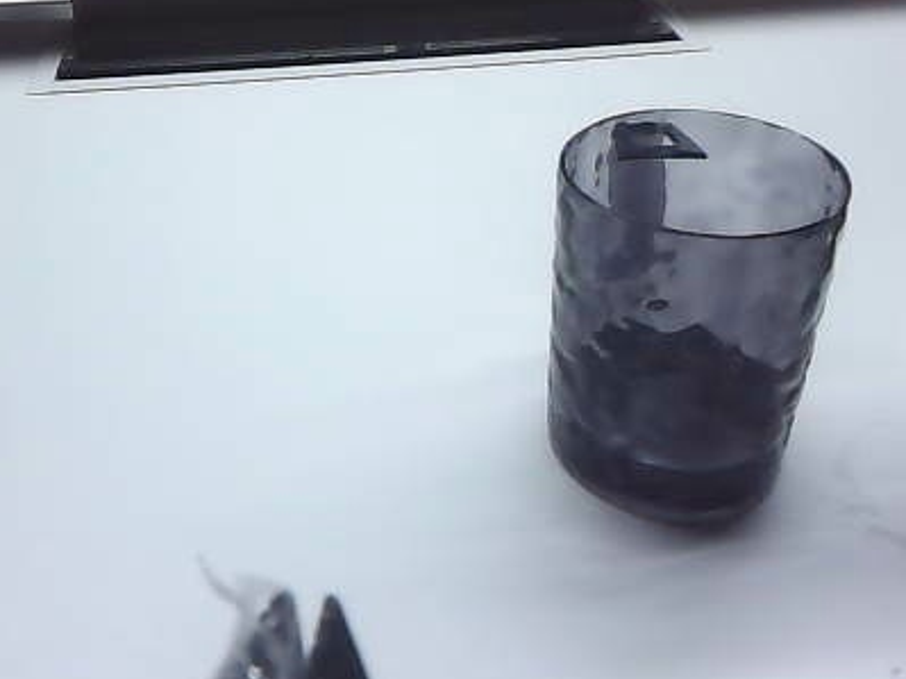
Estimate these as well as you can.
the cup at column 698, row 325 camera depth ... 26.6 centimetres.
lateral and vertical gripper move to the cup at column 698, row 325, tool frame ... 8.4 centimetres right and 7.2 centimetres down.
